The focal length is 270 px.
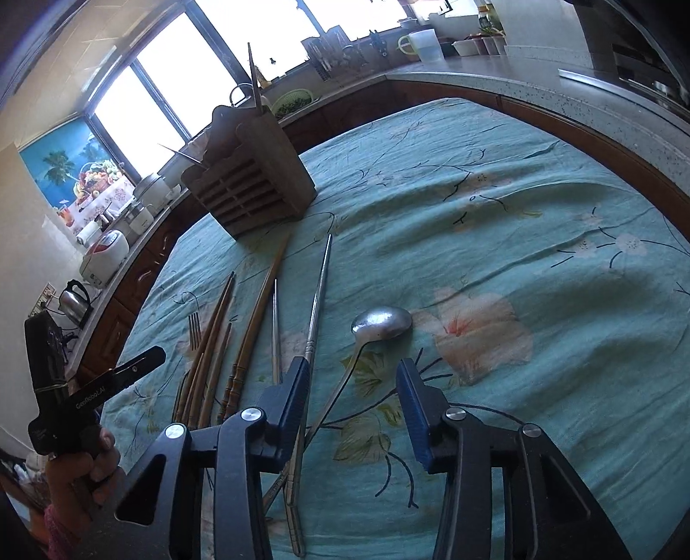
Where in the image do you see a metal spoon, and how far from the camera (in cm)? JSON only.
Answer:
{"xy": [379, 323], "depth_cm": 14.9}

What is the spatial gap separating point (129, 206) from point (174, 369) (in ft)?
5.62

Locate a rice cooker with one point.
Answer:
[105,254]

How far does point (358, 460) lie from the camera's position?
0.11m

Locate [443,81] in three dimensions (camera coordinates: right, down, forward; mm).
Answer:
(214, -494, 434)

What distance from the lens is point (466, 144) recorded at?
255 millimetres

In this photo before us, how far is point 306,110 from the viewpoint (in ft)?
3.36

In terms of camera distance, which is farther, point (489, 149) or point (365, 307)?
point (489, 149)

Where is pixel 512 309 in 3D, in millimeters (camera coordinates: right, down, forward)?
(87, 7, 123)

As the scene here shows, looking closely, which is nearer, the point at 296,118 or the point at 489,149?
the point at 489,149

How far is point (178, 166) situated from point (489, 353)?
230.7cm

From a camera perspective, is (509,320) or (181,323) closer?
(509,320)

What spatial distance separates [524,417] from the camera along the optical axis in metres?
0.09

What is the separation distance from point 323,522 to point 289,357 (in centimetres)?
11.3

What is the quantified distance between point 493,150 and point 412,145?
0.395ft

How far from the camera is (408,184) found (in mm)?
245

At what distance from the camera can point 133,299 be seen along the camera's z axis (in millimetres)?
942

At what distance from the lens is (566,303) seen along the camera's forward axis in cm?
10.7

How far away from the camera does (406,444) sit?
0.358ft
